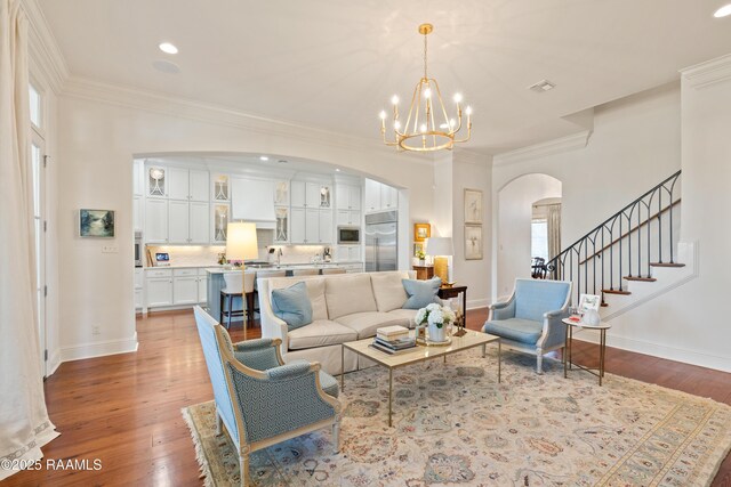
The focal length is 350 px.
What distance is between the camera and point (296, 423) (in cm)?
207

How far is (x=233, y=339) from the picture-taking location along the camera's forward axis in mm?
4887

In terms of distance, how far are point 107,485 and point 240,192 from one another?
660 cm

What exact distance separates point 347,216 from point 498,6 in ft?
22.7

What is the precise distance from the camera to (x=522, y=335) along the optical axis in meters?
3.67

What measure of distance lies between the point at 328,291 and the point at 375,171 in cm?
288

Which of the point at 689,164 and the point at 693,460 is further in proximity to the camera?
the point at 689,164

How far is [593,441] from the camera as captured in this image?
2328 millimetres

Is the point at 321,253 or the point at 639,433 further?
the point at 321,253

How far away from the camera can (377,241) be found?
8.03 metres

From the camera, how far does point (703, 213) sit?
370 centimetres

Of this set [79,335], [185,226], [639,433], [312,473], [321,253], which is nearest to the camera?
[312,473]

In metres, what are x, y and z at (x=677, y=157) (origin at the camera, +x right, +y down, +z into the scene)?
(4.17, -1.14, 4.62)

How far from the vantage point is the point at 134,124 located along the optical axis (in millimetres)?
4215

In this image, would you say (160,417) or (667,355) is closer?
(160,417)

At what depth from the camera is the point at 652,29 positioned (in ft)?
9.78

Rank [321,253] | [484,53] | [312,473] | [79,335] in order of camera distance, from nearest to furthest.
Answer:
[312,473] → [484,53] → [79,335] → [321,253]

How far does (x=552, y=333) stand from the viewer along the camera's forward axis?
12.0 ft

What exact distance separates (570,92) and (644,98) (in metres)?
1.61

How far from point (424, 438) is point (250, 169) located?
7.04 m

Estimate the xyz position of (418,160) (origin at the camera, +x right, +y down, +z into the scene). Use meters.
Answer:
(1.04, -1.63, 6.77)

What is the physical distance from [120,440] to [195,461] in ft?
2.15

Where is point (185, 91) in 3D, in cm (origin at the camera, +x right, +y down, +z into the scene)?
(-217, -183, 418)
